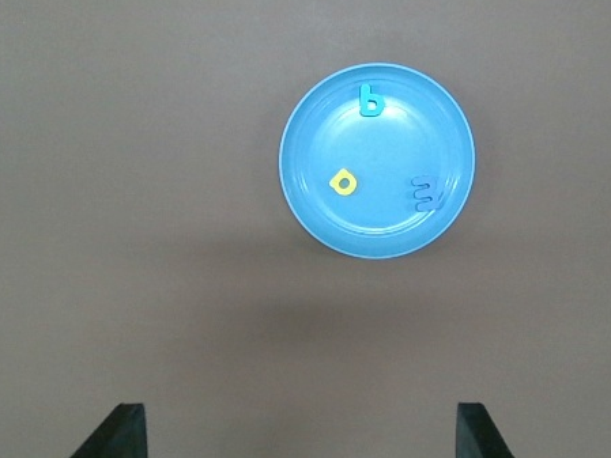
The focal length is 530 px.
The estimated width of the blue plate seen at x=378, y=162 is 7.7 inches.
